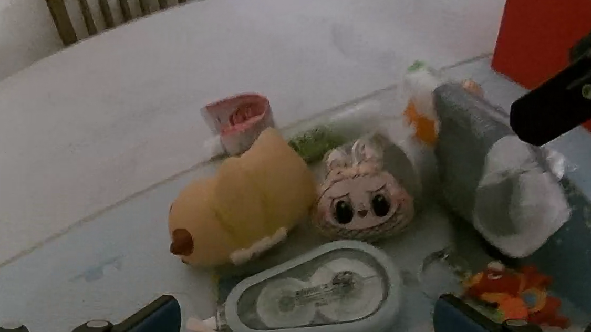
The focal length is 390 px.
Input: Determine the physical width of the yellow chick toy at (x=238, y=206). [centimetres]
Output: 4.2 cm
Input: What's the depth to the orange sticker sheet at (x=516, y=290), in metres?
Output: 0.169 m
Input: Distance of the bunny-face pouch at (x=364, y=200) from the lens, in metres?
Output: 0.186 m
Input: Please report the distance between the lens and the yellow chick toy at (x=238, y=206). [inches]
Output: 6.4 in
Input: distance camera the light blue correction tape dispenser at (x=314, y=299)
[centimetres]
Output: 16.9 cm
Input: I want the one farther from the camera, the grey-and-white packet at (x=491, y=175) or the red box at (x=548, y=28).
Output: the red box
